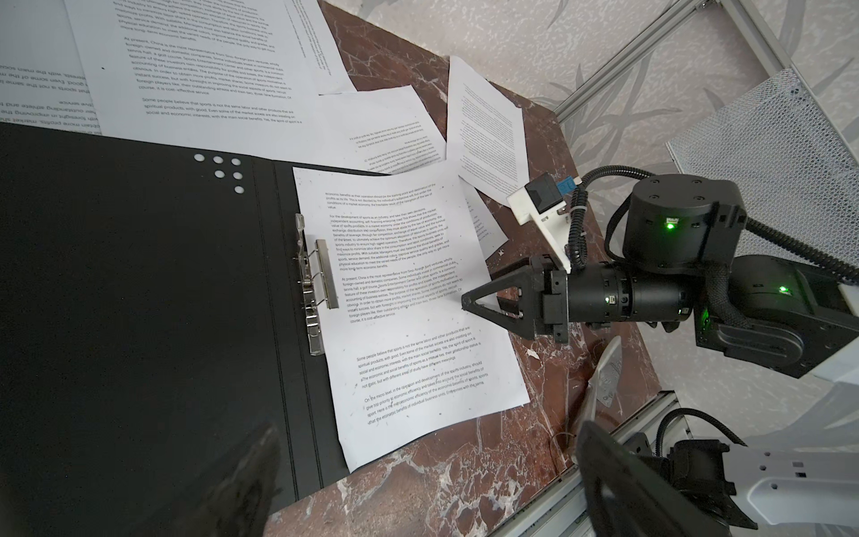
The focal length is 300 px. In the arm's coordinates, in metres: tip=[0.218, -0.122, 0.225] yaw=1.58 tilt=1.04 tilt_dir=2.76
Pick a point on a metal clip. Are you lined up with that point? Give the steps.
Metal clip: pixel (316, 284)
Going straight down, the gripper lands at: (285, 431)
Offset right in the image ≈ 0.003 m
Offset up in the image ≈ 0.124 m
Image right, in the arm's axes = (cos(yaw), sin(yaw)) = (cos(1.58), sin(1.58)) = (-0.009, 1.000)
Image up, in the arm's axes = (-sin(yaw), cos(yaw)) = (-1.000, -0.009)
Move = offset right × image right + offset up × image up = 0.003 × (-0.009, 1.000) + 0.124 × (-1.000, -0.009) = (-0.124, 0.002) m
Target = tip + move = (0.218, -0.122) + (-0.124, 0.002) = (0.094, -0.120) m
Distance to move = √((-0.124)² + 0.002²) = 0.124 m
Lined up (within 0.02 m)? 0.124 ≥ 0.02, so no
